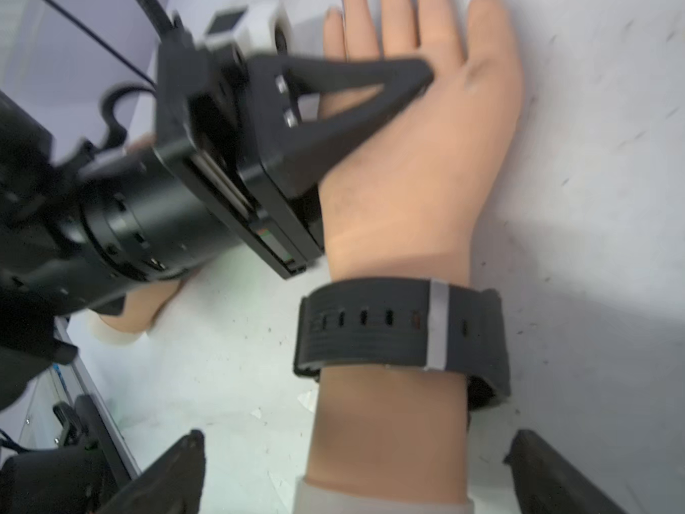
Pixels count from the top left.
**Question:** How far away from the viewer does the spot at (x=616, y=451) sit? Measure in inches. No need to be exact. Answer in a sentence.
**Answer:** In this image, the depth of the spot at (x=616, y=451) is roughly 4 inches.

**Question:** Of the spot at (x=400, y=338) and the spot at (x=284, y=192), which has the smaller depth? Answer in a sentence.
**Answer:** Depth-wise, of the spot at (x=400, y=338) and the spot at (x=284, y=192), the nearer is the spot at (x=400, y=338).

**Question:** What's the camera's distance to the spot at (x=270, y=151)? Measure in inches. No need to be exact. Answer in a sentence.
**Answer:** From the look of it, the spot at (x=270, y=151) is 5 inches from the camera.

**Question:** What's the depth to the spot at (x=509, y=495)? Measure in inches. No need to be exact. Answer in a sentence.
**Answer:** From the viewpoint of this photo, the spot at (x=509, y=495) is 5 inches away.

